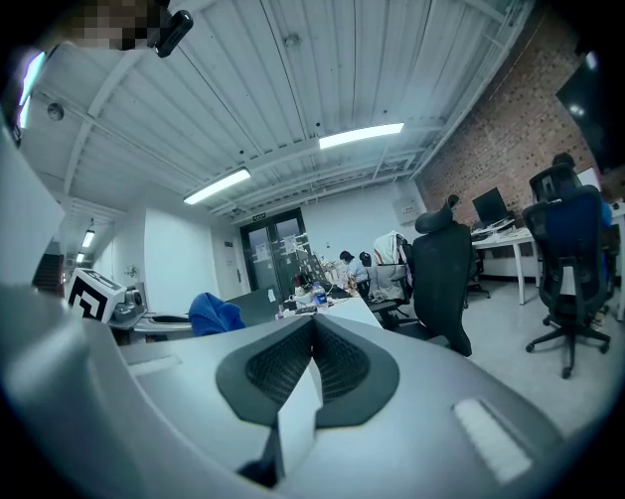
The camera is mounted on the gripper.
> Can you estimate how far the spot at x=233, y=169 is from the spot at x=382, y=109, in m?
2.445 m
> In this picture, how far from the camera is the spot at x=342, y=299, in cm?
116.2 cm
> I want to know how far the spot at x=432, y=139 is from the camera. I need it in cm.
201.9 cm
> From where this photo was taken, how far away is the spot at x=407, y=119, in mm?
1691 mm
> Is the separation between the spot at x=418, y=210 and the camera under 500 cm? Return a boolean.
True
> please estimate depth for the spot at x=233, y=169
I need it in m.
2.121 m
